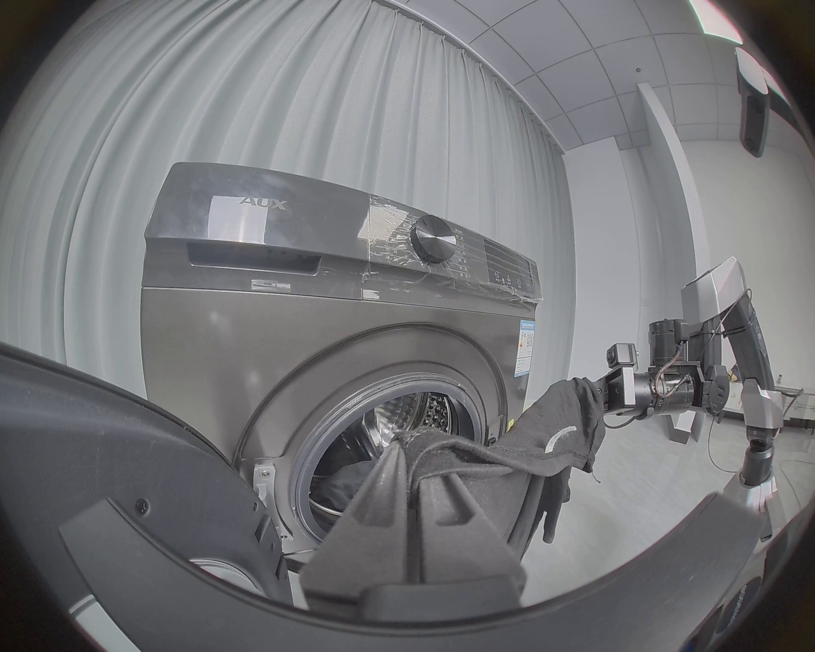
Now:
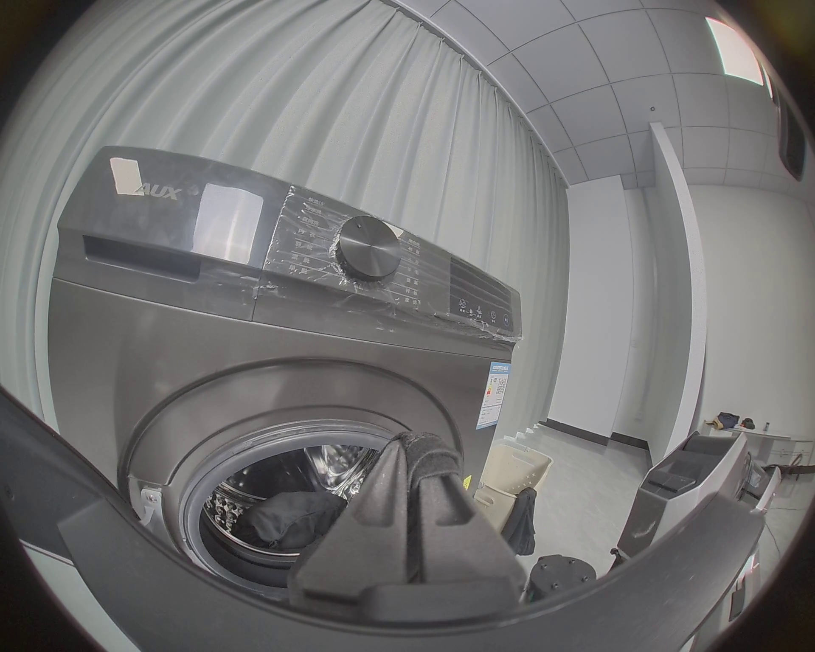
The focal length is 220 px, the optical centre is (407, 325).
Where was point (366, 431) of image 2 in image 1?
[440, 379]
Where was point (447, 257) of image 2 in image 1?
[481, 239]
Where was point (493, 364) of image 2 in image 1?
[522, 322]
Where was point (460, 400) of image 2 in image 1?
[502, 353]
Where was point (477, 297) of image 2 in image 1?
[506, 269]
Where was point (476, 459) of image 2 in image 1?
[516, 404]
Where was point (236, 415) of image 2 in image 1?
[347, 378]
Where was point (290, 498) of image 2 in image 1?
[356, 468]
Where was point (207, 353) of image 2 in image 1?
[329, 329]
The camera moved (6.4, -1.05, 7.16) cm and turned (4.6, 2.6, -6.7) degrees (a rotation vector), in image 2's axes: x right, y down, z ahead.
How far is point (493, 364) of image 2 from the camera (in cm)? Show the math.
Same point in image 1: (522, 322)
Lens distortion: too large to triangulate
Depth ≈ 32.0 cm
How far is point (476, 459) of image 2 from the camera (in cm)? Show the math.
Same point in image 1: (516, 404)
Lens distortion: too large to triangulate
Depth ≈ 33.0 cm
